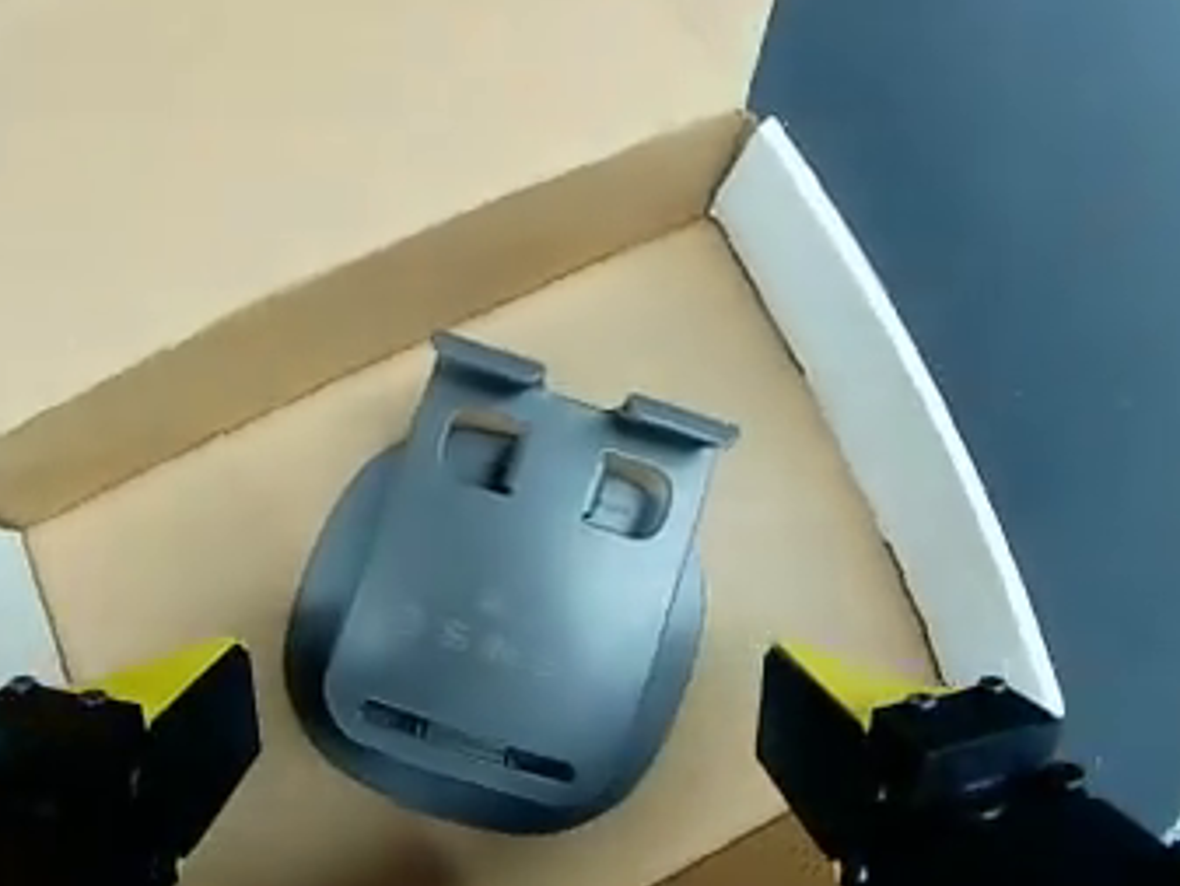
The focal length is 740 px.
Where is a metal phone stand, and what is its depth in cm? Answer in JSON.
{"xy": [505, 621], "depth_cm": 12.8}
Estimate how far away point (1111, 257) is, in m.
0.17
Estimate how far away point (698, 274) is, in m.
0.17
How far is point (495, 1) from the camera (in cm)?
12.4
